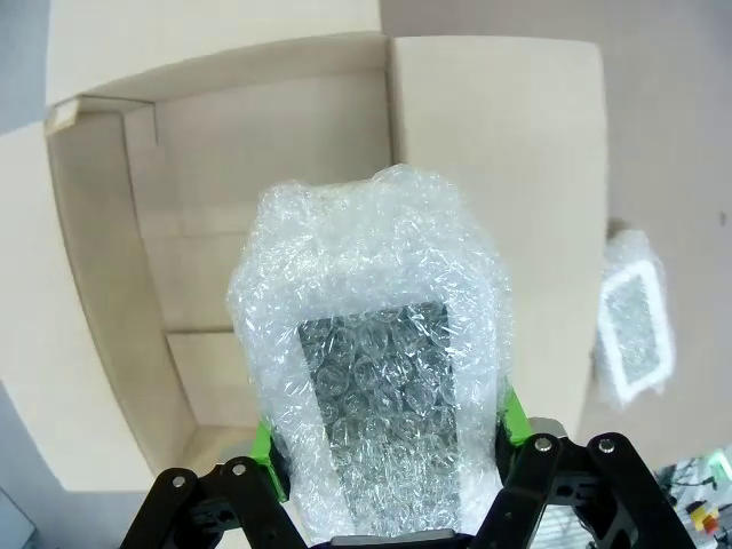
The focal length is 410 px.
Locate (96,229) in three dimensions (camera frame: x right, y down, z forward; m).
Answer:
(-0.215, -0.045, 0.295)

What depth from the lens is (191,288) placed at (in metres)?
0.381

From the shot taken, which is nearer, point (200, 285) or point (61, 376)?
point (61, 376)

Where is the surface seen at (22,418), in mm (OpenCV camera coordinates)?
(-332, 133, 299)

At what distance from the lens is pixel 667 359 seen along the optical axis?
0.380 metres

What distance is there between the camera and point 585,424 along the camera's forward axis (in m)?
0.461

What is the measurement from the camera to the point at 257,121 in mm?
326

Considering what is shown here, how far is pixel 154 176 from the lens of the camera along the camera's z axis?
33.8 cm

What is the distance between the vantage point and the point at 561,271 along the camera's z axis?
250mm

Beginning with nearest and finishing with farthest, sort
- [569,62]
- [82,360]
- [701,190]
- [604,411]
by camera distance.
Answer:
1. [569,62]
2. [82,360]
3. [701,190]
4. [604,411]

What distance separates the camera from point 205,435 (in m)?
0.428

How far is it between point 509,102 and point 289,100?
0.186 meters

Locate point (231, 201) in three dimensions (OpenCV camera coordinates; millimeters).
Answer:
(-112, -72, 353)

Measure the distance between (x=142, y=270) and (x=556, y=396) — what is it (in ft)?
1.255

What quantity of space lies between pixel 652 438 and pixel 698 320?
19.5 cm

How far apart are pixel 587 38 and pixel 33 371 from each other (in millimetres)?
606

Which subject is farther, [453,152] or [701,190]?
[701,190]

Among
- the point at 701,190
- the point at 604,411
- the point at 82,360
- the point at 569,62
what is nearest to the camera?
the point at 569,62

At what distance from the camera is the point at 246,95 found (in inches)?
12.44

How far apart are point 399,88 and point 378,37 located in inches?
1.29

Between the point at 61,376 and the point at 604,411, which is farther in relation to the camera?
the point at 604,411

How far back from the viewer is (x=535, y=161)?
0.734ft

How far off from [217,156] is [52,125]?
149mm
